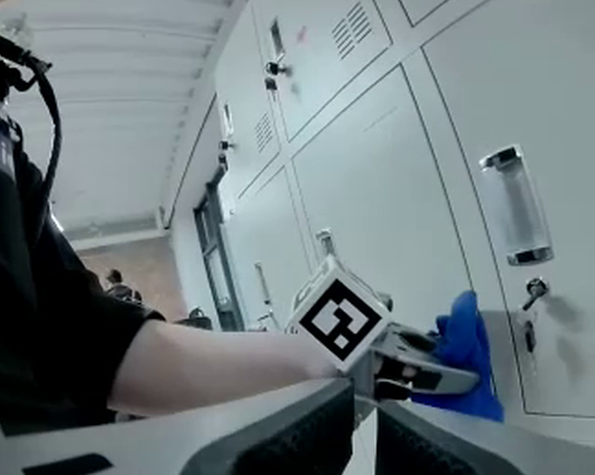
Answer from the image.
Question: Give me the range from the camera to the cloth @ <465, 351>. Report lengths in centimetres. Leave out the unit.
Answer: 22.0

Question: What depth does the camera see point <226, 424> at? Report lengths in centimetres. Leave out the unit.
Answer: 7.1

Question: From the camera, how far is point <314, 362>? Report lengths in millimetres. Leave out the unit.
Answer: 250

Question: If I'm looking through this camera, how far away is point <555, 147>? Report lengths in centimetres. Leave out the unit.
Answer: 16.3

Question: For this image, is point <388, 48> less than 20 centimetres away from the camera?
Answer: No.

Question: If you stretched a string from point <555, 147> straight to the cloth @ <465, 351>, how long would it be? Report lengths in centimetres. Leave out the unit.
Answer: 20.7

